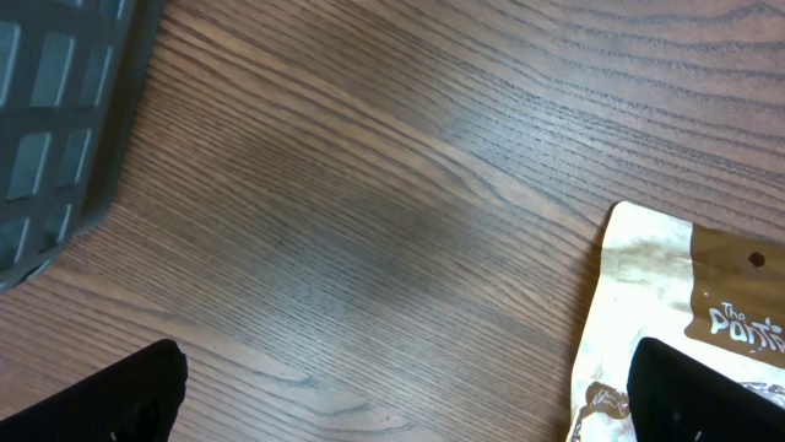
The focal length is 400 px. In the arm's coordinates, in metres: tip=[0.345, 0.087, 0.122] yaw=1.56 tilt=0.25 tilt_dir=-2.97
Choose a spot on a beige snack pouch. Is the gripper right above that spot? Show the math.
Beige snack pouch: pixel (691, 284)
Spot straight below the gripper: (404, 234)
Gap right in the image ≈ 0.160 m
Gap up in the image ≈ -0.025 m
Image right, in the arm's axes = (cos(yaw), sin(yaw)) = (cos(1.56), sin(1.56)) = (0.011, 1.000)
Image up, in the arm's axes = (-sin(yaw), cos(yaw)) = (-1.000, 0.011)
Move = gap right * image right + gap up * image up = 0.160 * (0.011, 1.000) + (-0.025) * (-1.000, 0.011) = (0.027, 0.160) m
New position = tip + move = (0.345, 0.087) + (0.027, 0.160) = (0.372, 0.247) m
Length of the move = sqrt(0.027^2 + 0.160^2) = 0.162 m
Lined up (within 0.02 m)? 0.162 >= 0.02, so no
